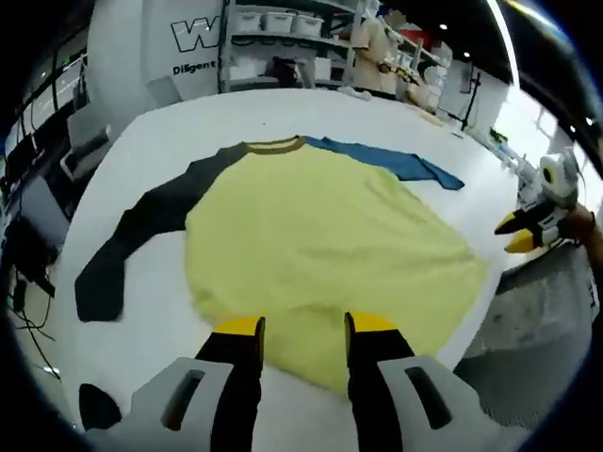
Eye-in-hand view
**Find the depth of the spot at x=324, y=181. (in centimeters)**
30.3 cm

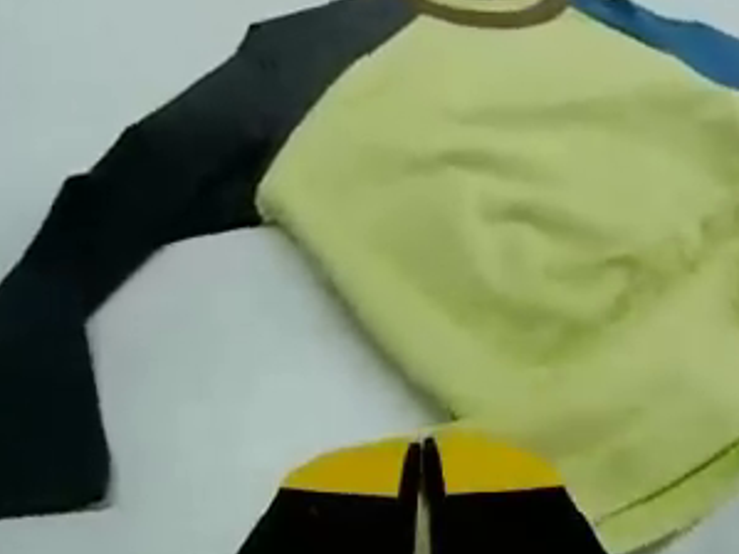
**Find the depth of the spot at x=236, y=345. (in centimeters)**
20.2 cm

